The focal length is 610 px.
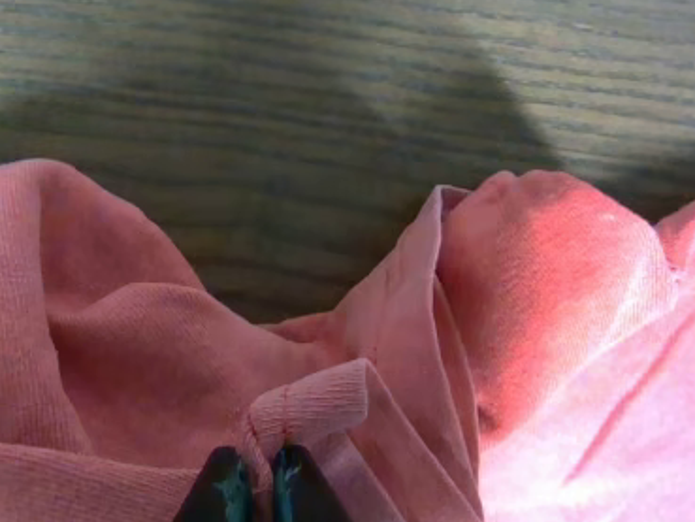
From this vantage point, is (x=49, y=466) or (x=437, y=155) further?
(x=437, y=155)

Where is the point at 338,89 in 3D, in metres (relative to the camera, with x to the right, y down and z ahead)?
(-0.003, -0.050, 0.181)

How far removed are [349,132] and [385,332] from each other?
64mm

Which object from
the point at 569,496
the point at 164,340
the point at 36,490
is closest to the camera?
the point at 36,490

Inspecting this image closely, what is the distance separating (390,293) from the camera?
15.8 cm

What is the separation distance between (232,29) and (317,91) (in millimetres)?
30

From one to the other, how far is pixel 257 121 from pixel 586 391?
0.12 metres

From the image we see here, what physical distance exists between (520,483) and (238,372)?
0.293ft

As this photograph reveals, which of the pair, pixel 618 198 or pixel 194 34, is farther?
pixel 618 198

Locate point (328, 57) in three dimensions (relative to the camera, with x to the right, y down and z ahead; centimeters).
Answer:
(-0.6, -6.0, 18.0)

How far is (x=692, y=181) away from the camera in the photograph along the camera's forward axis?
0.687ft

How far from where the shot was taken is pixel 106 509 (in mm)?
95

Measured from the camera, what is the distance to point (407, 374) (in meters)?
0.14

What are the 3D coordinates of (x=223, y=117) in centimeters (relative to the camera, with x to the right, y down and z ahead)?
(-3.6, -4.1, 17.2)

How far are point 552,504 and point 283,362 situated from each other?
0.09 m

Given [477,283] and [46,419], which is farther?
[477,283]

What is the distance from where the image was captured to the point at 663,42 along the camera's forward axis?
207 mm

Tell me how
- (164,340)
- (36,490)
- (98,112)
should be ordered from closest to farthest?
(36,490) → (164,340) → (98,112)

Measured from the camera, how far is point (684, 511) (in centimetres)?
19.9

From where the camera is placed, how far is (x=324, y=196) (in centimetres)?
18.0

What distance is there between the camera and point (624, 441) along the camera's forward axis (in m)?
0.19

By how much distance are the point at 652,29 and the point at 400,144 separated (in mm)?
90

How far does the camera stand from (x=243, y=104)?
174 mm
